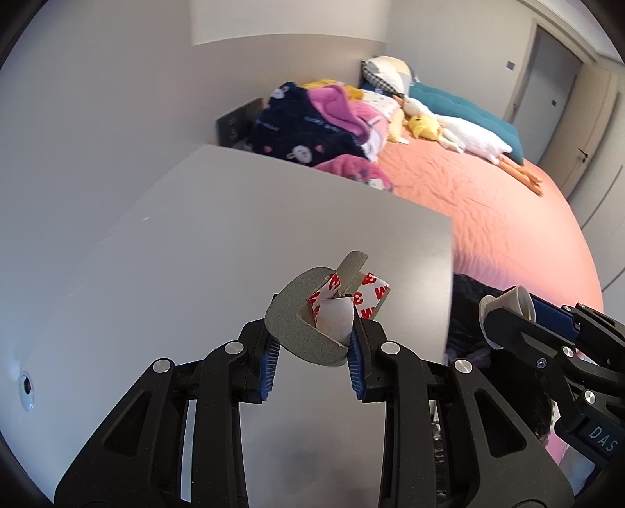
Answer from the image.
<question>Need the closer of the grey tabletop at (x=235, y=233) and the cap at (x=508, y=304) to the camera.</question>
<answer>The cap.</answer>
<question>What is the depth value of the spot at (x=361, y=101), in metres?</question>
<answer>About 0.737 metres.</answer>
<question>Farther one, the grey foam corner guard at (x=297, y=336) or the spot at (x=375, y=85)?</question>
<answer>The spot at (x=375, y=85).</answer>
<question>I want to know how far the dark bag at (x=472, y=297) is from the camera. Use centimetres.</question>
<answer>About 39.0 centimetres.</answer>
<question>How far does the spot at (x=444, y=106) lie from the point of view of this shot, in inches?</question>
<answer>About 51.6 inches.</answer>
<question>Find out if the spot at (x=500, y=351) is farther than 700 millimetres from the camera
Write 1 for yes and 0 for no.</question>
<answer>0</answer>
